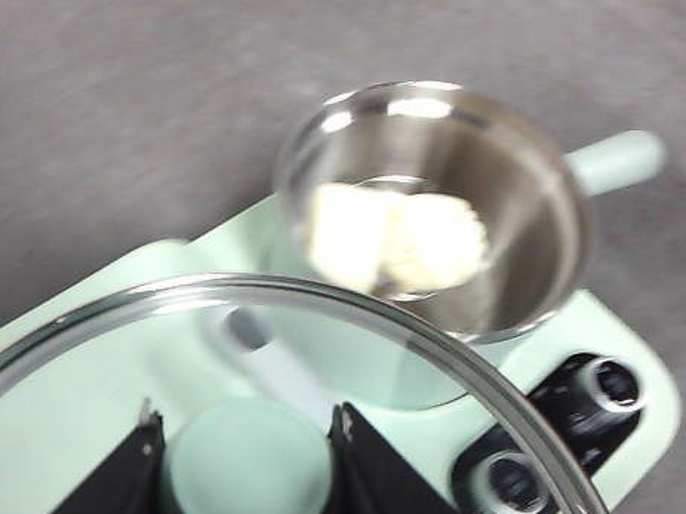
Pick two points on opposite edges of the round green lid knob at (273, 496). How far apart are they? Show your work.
Real size ≈ 2.5 cm
Endpoints: (160, 496), (335, 496)
Size in pixels = 335 - 160 = 175 px
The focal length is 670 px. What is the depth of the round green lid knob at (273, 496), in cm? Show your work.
Depth = focal length · real size / size in pixels = 670 · 2.5 / 175 = 9.6 cm
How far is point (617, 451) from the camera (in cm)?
36.5
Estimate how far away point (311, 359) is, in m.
0.335
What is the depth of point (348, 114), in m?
0.366
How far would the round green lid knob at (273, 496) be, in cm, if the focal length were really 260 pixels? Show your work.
Depth = focal length · real size / size in pixels = 260 · 2.5 / 175 = 3.7 cm
